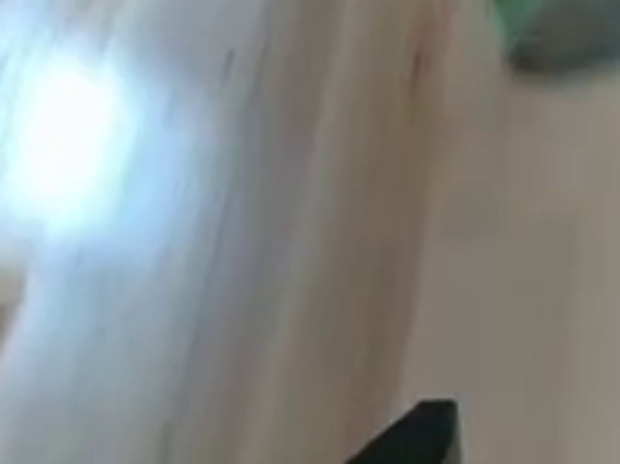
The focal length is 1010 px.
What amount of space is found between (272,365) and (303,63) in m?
0.104

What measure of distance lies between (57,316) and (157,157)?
60mm

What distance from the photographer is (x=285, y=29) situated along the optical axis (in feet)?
1.104

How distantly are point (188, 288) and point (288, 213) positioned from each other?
38 mm

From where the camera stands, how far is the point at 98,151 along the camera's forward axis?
0.380 meters

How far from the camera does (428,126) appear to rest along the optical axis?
0.866ft

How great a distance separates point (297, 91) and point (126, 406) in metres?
0.104

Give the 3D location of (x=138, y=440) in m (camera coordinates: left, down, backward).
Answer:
(0.044, 0.056, -0.281)

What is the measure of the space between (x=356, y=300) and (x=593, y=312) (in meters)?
0.068

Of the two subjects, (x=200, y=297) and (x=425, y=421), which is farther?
(x=200, y=297)

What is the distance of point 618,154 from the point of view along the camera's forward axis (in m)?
0.216

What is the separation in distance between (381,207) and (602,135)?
6.3 cm

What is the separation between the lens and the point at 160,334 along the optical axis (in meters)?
0.298

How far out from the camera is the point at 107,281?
33.2 cm

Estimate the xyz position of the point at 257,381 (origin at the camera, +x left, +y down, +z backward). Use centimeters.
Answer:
(1.2, 3.8, -26.0)

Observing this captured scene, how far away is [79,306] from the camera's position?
33.6 centimetres

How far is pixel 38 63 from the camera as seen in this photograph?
0.457 metres

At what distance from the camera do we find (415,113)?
10.64 inches

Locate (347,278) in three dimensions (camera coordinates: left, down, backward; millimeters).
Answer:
(-10, 12, -256)
